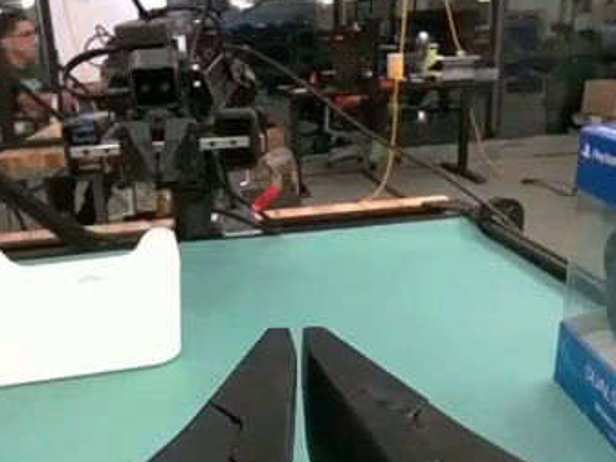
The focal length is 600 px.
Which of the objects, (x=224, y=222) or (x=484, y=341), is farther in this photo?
(x=224, y=222)

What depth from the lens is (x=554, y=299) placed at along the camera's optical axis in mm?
575

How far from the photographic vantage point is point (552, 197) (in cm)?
369.8

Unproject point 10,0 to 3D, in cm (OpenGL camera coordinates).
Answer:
(-181.4, 140.2, -350.5)

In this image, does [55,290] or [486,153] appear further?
[486,153]

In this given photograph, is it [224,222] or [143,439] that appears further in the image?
[224,222]

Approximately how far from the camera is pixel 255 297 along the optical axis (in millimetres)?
590

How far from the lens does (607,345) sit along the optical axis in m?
0.384

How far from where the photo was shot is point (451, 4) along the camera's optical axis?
4.527 meters

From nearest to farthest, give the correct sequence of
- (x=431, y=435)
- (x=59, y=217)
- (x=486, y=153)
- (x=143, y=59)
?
1. (x=431, y=435)
2. (x=143, y=59)
3. (x=59, y=217)
4. (x=486, y=153)

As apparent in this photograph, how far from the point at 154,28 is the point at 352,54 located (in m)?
3.606

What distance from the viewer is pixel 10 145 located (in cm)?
173.6

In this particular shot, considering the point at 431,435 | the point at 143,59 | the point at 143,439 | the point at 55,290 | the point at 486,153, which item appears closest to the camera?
the point at 431,435

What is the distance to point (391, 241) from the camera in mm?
735

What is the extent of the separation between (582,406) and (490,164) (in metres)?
4.272

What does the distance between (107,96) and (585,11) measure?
5121mm

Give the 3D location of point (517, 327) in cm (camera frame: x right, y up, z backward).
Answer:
(17.7, -8.3, -52.4)

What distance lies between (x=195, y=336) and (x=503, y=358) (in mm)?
254

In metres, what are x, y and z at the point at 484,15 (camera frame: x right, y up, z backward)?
(1.294, 1.592, -4.619)

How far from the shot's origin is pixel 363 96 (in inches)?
160.68

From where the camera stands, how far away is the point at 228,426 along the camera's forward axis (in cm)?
6.7

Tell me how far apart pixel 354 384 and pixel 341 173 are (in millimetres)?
4314

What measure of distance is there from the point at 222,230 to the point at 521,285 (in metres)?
0.359
